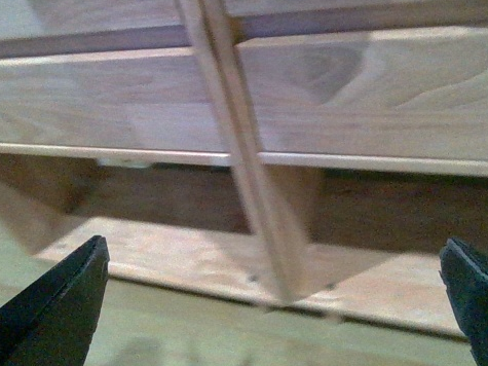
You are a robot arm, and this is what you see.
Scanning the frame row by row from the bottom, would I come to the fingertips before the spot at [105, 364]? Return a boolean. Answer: False.
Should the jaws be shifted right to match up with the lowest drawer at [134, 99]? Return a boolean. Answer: False
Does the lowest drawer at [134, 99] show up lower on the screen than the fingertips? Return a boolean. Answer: False.
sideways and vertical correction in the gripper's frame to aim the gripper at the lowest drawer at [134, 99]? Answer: Left: 4.8 inches, then down: 3.7 inches.
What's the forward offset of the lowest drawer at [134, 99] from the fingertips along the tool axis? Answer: 13.3 inches.
